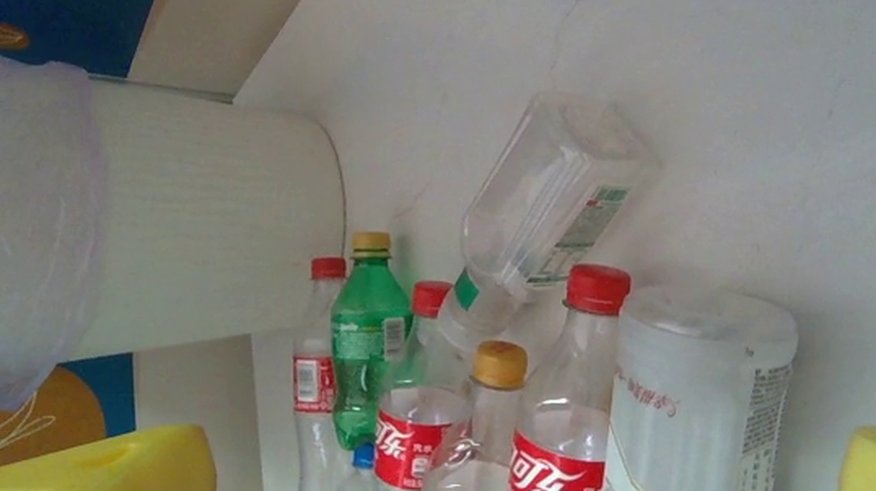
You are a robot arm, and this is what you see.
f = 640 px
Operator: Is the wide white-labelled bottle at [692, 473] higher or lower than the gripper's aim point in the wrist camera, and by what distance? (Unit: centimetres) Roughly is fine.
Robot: 11 cm down
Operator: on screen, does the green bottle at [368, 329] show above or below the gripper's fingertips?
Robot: above
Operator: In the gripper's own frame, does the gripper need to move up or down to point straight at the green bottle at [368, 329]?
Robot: down
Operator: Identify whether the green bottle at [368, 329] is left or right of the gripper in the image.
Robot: left
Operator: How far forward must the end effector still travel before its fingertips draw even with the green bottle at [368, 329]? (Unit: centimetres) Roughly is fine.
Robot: 31 cm
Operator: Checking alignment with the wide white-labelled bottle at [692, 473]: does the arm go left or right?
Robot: right
